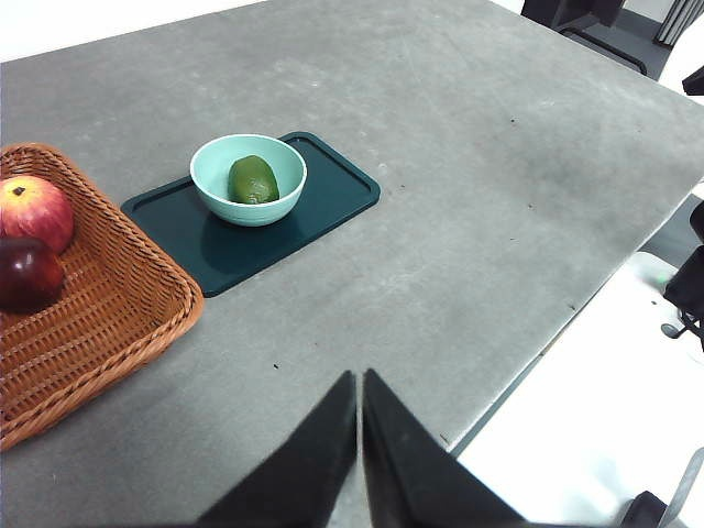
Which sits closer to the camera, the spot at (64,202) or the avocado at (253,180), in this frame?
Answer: spot at (64,202)
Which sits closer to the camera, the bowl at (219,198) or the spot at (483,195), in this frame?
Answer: bowl at (219,198)
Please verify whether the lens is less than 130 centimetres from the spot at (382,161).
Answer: Yes.
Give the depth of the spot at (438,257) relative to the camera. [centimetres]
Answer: 56.6
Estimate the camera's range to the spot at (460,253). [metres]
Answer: 0.575
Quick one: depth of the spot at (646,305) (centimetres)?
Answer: 56.0
